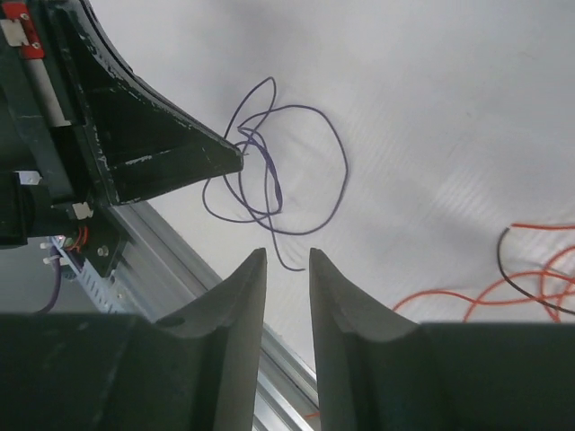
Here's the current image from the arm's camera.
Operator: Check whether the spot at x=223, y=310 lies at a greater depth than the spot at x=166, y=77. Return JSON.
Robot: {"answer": false}
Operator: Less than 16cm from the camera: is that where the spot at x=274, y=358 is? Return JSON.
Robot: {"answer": false}
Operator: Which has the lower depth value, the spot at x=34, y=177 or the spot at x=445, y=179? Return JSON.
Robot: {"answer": "spot at x=445, y=179"}
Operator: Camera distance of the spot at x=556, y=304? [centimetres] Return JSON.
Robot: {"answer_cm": 20.0}
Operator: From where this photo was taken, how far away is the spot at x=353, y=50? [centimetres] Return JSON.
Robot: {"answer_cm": 25.8}
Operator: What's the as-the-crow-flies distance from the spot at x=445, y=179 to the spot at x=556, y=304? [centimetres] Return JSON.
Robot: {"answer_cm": 9.6}
